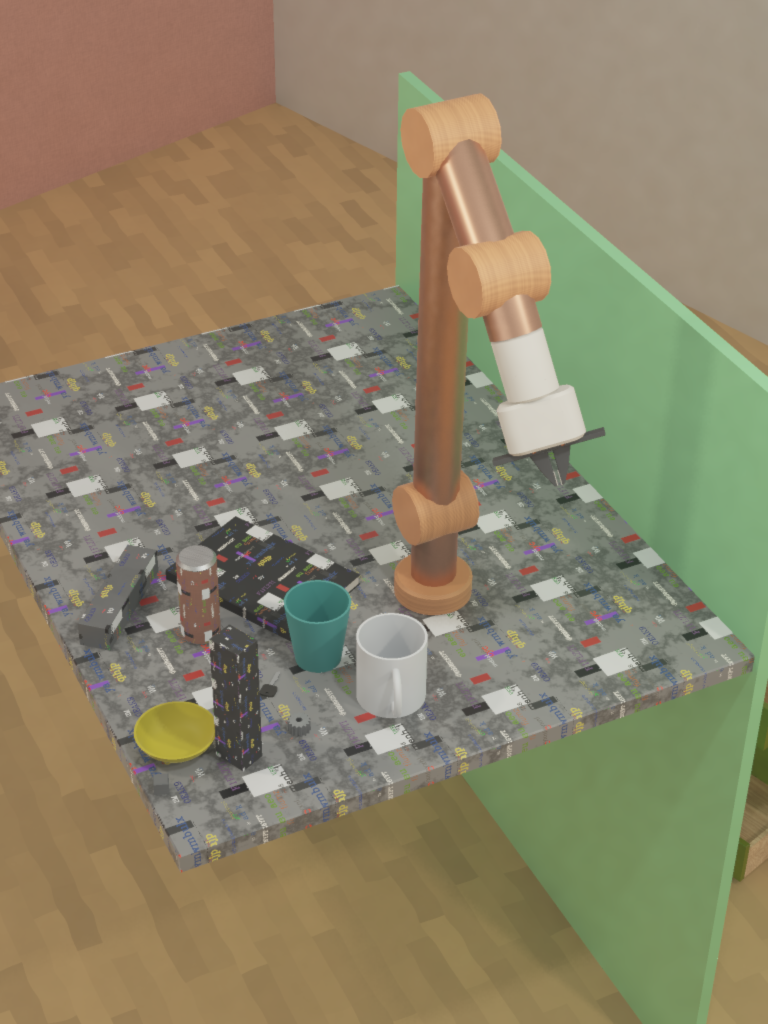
Hey, which is nearer the camera, the mug @ (391,665) or pixel (475,408)? The mug @ (391,665) is in front.
Hey, which is nearer the camera, pixel (647,895) or the box @ (118,597)? The box @ (118,597) is in front.
Hey, which is nearer the camera, pixel (603,842) or the block @ (161,784)? The block @ (161,784) is in front.
What's the distance from my viewpoint to the bowl @ (175,731) in centimeters? Round it. 241 cm from the camera.
Camera-to-pixel (244,749) range in centimeters? Round it. The depth is 234 cm.
Distance between the bowl @ (175,731) and the block @ (161,784) please
Report lengths in centimeters. Round it. They're about 11 cm apart.
